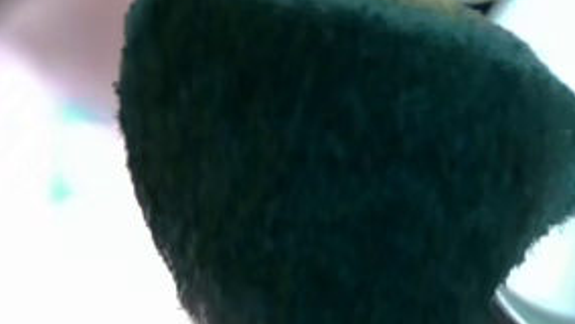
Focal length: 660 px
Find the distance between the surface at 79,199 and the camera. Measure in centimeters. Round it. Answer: I'd say 21 centimeters.
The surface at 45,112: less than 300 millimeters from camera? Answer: Yes.
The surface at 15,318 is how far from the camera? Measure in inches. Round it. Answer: Looks like 8 inches.
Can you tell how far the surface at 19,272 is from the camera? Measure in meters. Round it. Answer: That's 0.20 meters.
